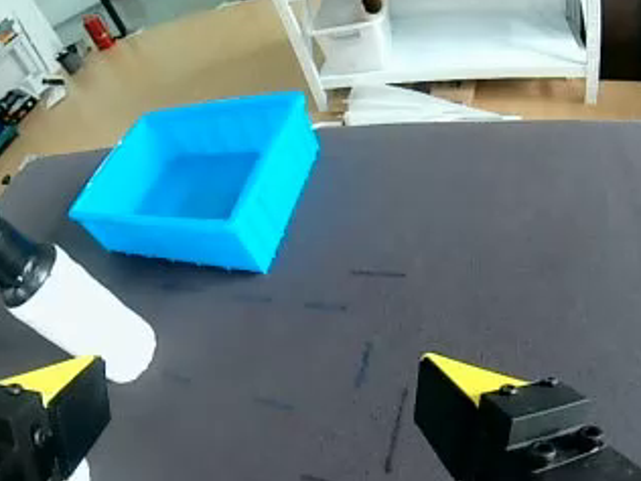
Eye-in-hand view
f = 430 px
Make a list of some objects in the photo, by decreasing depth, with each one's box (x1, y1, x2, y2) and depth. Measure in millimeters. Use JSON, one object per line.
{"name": "white metal shelf", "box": [320, 14, 586, 89], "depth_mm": 1466}
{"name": "blue plastic bin", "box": [69, 93, 318, 272], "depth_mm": 474}

